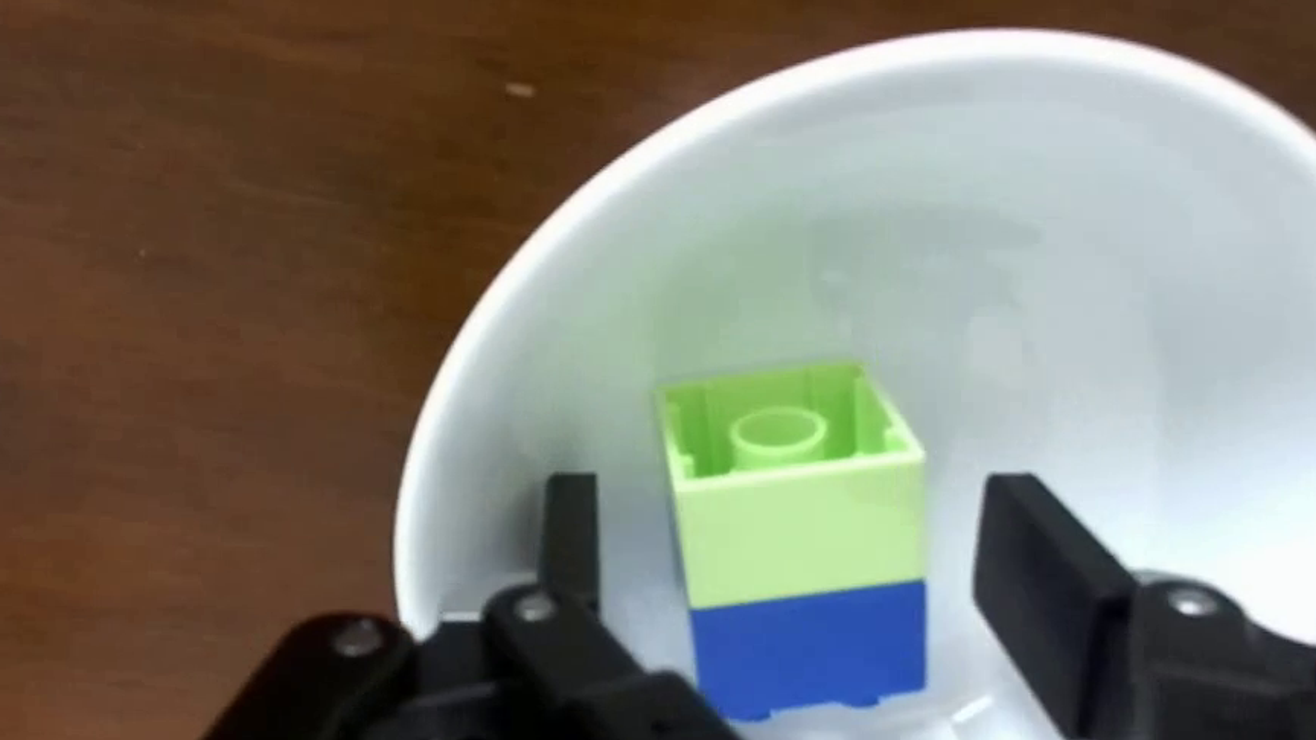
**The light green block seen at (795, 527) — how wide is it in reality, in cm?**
3.2

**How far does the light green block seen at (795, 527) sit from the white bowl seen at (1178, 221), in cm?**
6.2

